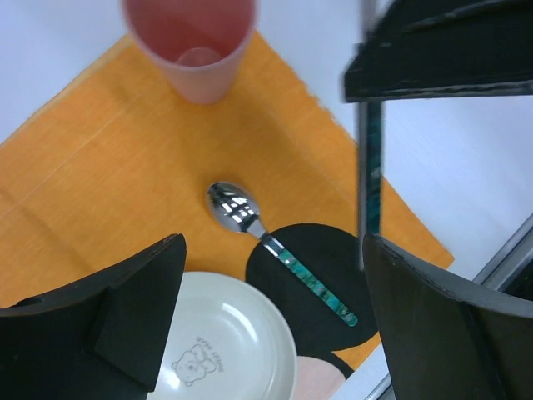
### How far are you from the pink cup at (x=195, y=39)? Measure from the fingertips. Tell me briefly.
Something like 254 millimeters.

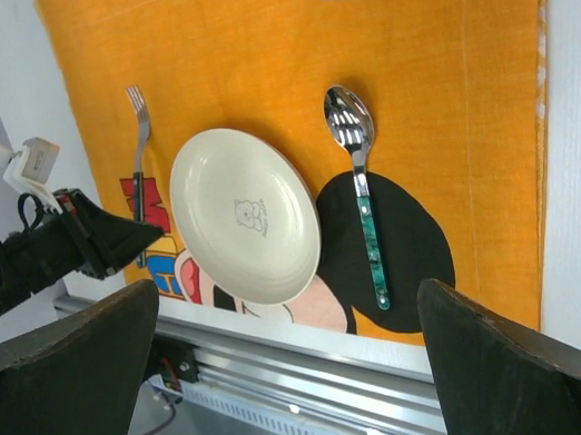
### How far are you from the cloth at (x=223, y=46)? Measure from the fingertips. Tell me briefly.
Something like 337 millimeters.

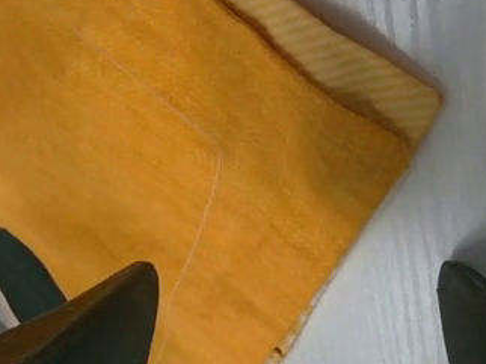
### How far are you from the cloth at (x=95, y=95)? Measure from the fingertips. Tell me briefly.
Something like 98 millimeters.

